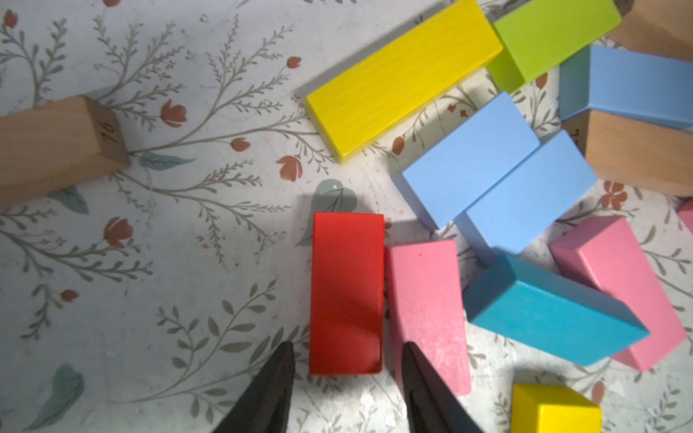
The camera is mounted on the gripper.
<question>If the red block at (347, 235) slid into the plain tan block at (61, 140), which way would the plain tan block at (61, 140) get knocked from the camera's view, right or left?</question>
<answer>Left.</answer>
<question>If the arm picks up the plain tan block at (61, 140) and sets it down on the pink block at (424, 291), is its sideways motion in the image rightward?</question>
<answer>Yes.</answer>
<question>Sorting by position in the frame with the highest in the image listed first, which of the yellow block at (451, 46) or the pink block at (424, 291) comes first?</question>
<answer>The yellow block.</answer>
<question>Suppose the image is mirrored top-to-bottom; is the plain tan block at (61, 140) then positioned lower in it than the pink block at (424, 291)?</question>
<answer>Yes.</answer>
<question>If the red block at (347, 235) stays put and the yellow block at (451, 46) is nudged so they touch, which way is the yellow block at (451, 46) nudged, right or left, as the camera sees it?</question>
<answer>Left.</answer>
